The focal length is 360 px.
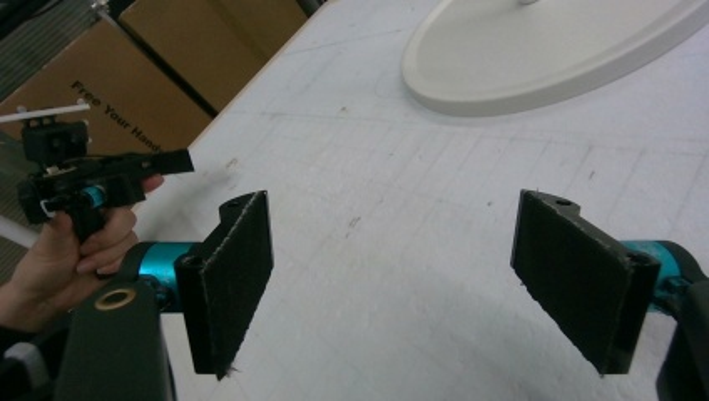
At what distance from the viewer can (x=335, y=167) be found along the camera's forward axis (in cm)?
28.0

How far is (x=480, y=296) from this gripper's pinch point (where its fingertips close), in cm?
6.8

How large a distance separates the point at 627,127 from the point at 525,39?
9.4cm

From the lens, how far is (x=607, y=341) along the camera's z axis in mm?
69

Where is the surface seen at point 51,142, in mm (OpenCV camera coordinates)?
(-268, -51, 319)

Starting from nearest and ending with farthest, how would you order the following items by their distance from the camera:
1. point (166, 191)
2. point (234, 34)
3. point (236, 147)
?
point (236, 147), point (166, 191), point (234, 34)

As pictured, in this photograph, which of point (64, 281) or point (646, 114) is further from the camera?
point (64, 281)

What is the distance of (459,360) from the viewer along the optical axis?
141mm

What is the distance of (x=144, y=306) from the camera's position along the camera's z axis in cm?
6.0

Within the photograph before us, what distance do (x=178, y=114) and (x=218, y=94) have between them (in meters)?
0.227

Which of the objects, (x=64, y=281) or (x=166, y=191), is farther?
(x=166, y=191)

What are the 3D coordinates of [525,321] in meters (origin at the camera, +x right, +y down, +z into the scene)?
(0.064, 0.046, 0.136)

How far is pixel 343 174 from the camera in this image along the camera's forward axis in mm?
267

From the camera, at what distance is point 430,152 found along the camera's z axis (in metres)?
0.227

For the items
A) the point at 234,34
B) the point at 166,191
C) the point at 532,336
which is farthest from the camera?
the point at 234,34

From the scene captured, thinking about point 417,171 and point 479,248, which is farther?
point 417,171

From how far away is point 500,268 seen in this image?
0.506ft

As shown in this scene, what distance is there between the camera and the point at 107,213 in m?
0.334

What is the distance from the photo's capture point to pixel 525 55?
21.4 centimetres

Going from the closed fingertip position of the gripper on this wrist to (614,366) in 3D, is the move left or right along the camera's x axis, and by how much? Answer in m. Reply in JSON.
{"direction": "right", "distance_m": 0.042}

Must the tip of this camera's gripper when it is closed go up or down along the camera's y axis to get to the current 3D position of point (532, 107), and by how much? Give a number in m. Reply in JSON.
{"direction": "up", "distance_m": 0.058}

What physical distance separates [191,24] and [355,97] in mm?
1803

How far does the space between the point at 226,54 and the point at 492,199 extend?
199.3 cm

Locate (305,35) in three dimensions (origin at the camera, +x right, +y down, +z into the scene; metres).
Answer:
(-0.077, -0.260, 0.574)

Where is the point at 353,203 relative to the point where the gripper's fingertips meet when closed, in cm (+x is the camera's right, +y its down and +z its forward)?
(-0.9, -0.5, 12.7)

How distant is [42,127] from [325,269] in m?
0.299

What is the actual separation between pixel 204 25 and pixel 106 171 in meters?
1.769
